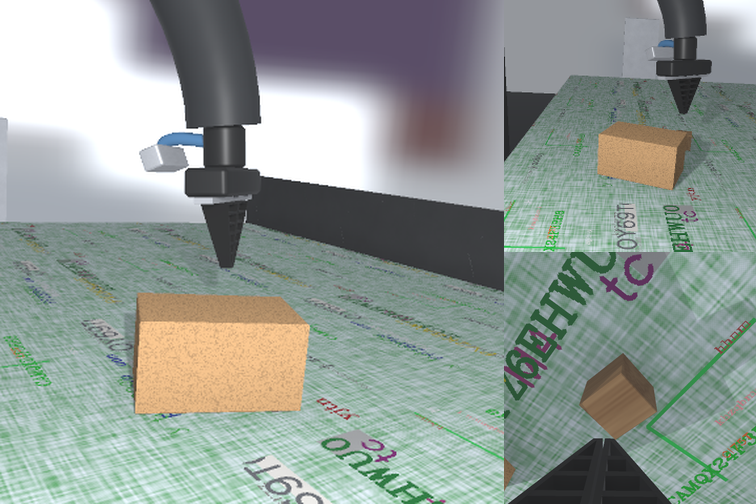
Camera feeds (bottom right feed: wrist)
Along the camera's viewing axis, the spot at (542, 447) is 210 millimeters out.
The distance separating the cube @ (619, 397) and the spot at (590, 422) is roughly 55 millimeters.
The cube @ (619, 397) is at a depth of 154 millimeters.
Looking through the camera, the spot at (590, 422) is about 200 millimeters away.
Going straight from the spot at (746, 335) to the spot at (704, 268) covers 49 millimeters.
